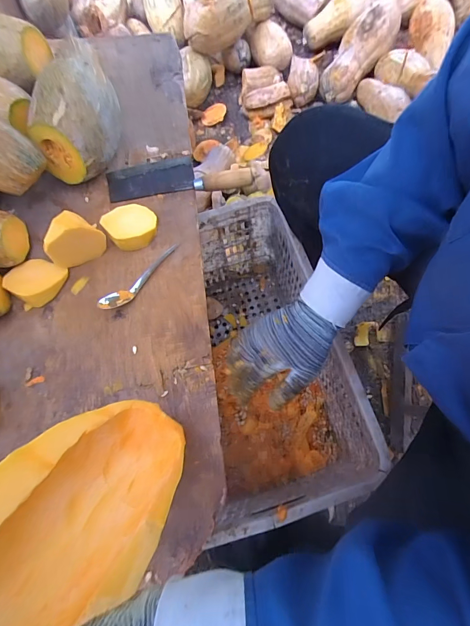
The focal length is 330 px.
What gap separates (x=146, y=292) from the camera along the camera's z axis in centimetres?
50.9

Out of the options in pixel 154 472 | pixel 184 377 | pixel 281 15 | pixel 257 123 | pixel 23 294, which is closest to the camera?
pixel 154 472

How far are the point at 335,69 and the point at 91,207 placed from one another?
2.753 feet

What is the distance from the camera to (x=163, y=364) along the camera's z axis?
45.7cm

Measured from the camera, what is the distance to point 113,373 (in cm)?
46.6

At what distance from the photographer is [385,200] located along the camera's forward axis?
31.8cm

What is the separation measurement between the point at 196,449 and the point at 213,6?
118.4 centimetres

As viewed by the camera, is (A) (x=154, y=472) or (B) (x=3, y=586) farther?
(A) (x=154, y=472)

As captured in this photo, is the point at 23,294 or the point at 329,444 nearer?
the point at 23,294

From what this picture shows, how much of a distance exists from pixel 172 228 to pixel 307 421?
45.2 cm

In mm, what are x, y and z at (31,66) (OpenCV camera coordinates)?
(-360, -435, 626)

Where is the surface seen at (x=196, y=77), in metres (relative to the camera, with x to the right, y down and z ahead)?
(-0.115, -0.698, 1.037)

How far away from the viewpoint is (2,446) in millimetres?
448

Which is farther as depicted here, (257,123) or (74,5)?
(74,5)

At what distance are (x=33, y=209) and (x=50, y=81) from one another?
7.87 inches

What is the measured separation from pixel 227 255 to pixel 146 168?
0.763 ft

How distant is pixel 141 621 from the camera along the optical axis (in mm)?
169

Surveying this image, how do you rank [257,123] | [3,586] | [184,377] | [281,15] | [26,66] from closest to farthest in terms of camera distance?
[3,586]
[184,377]
[26,66]
[257,123]
[281,15]

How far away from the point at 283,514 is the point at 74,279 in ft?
1.527

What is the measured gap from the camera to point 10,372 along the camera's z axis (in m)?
0.486

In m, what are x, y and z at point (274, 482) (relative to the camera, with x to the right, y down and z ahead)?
(0.076, 0.328, 0.627)

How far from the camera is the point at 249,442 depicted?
23.81 inches

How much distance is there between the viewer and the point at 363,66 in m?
1.026
